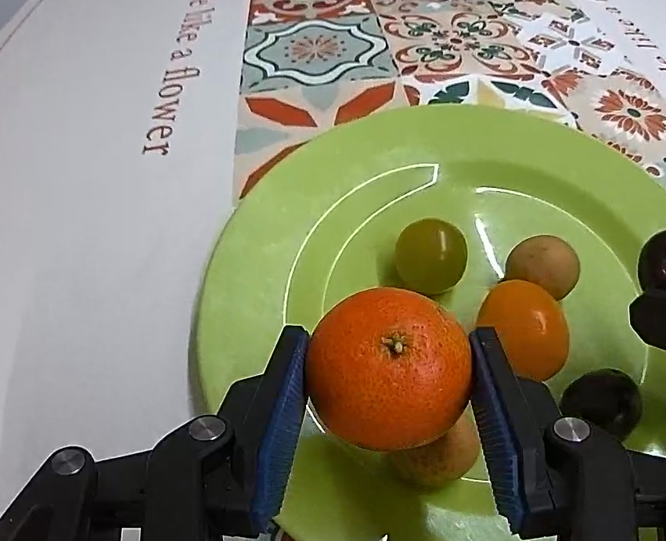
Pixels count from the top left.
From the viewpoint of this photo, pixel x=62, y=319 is 19 centimeters away.
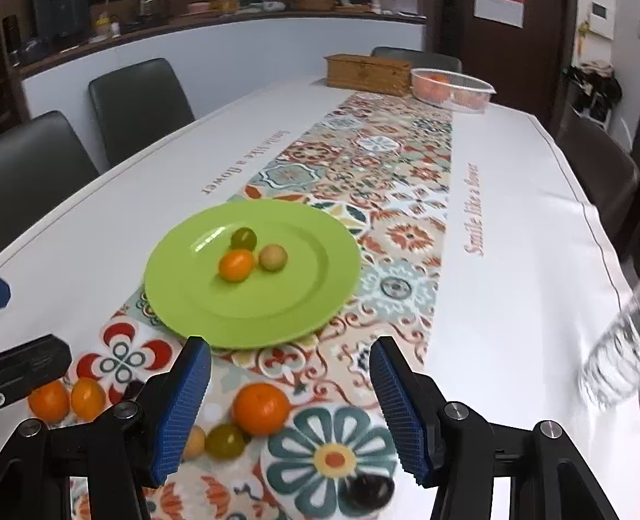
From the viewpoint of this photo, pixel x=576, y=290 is 34 centimeters away.
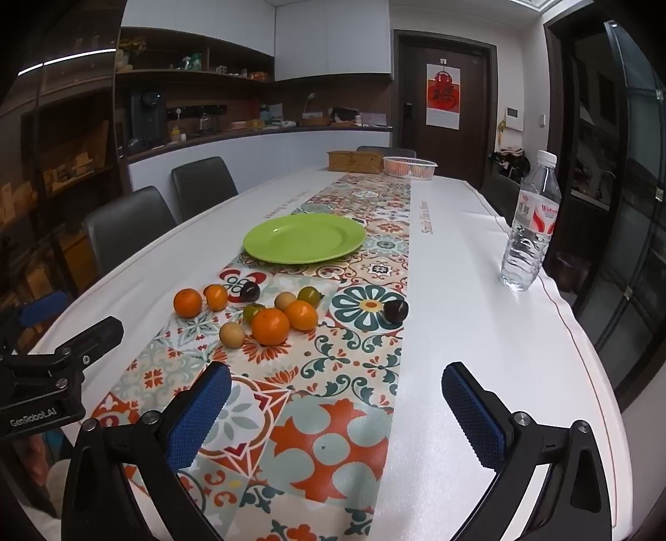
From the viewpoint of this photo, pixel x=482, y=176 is 210 centimeters away.
